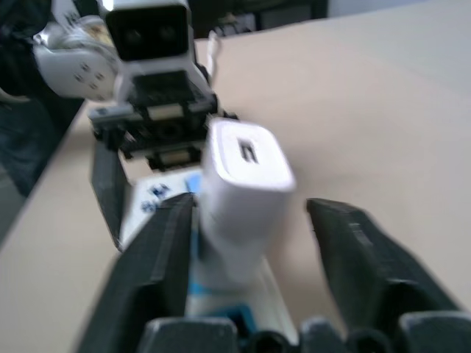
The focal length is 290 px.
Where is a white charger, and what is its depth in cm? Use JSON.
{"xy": [247, 180], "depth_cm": 7.6}
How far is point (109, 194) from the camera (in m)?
0.133
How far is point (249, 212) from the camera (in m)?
0.078
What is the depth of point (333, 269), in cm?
8.2
